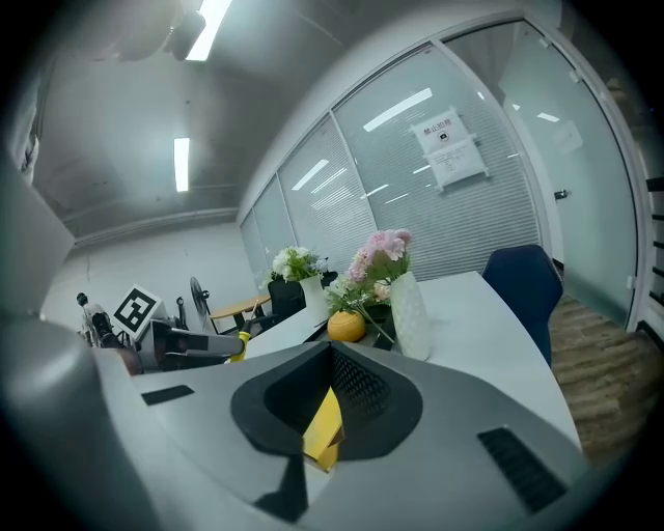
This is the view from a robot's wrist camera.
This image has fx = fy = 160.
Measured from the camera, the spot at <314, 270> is 50.1 cm away.
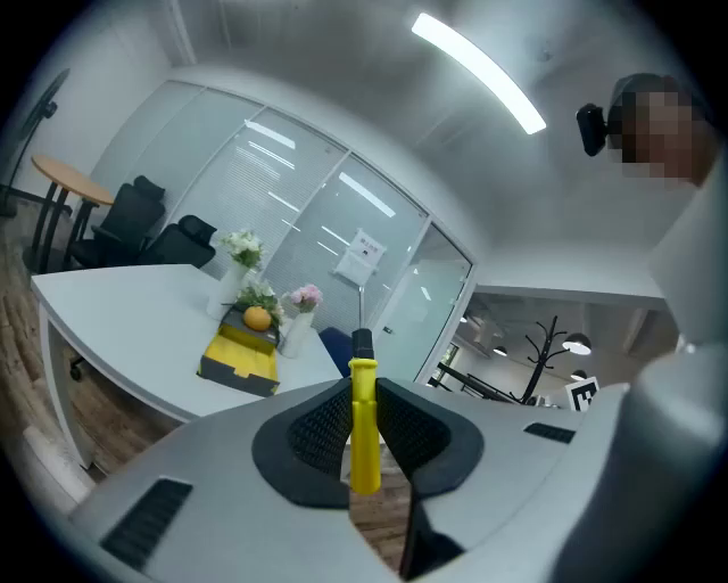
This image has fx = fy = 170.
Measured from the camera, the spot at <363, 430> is 9.6 cm away.
